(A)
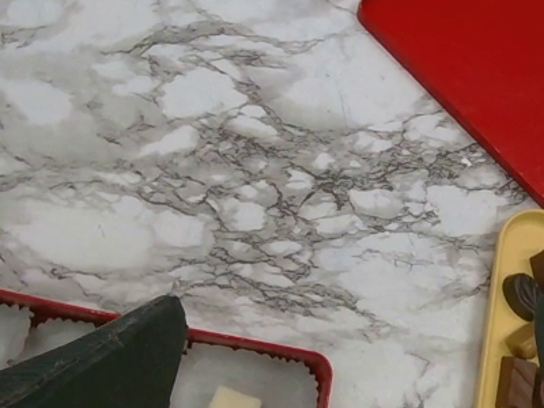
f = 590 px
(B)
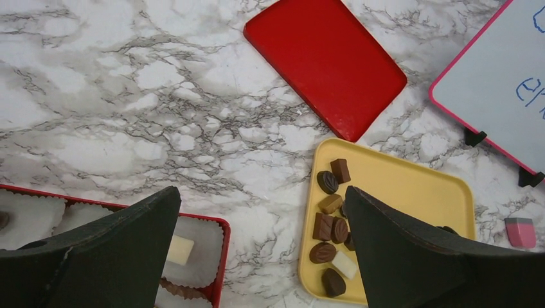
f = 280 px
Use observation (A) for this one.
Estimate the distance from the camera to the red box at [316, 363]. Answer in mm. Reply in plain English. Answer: About 333 millimeters from the camera.
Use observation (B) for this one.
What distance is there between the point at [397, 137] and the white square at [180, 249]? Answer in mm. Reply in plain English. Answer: I get 384 millimeters.
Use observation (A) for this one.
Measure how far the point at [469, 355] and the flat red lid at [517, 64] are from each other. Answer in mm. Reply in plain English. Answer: Straight line: 254 millimeters.
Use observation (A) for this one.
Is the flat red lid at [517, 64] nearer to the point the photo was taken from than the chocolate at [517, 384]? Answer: no
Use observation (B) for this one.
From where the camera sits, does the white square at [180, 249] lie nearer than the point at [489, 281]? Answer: no
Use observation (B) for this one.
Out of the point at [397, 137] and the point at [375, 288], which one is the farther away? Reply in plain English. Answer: The point at [397, 137], it's more distant.
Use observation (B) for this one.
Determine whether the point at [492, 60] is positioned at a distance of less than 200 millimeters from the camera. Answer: no
